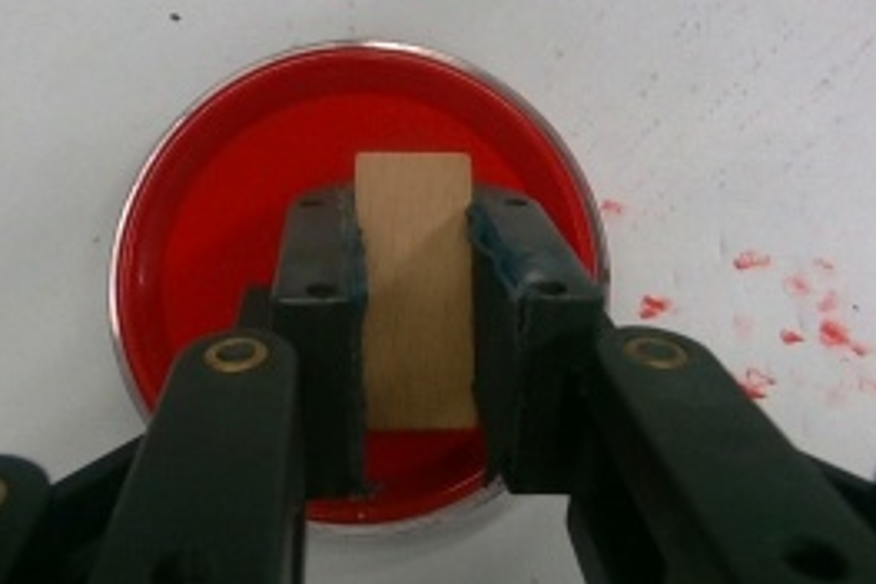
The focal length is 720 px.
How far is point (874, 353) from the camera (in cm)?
12.1
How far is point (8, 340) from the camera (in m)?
0.131
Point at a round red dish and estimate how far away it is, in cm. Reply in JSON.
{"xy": [340, 101], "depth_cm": 11.8}
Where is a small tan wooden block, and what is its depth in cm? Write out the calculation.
Position in the image: (413, 187)
Opposite edges: (412, 152), (419, 424)
Apparent size = sqrt((419 - 412)^2 + (424 - 152)^2) = 272 px
True size: about 3.8 cm
Depth = focal length * true size / apparent size = 720 * 3.8 / 272 = 10.1 cm
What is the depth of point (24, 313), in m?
0.131
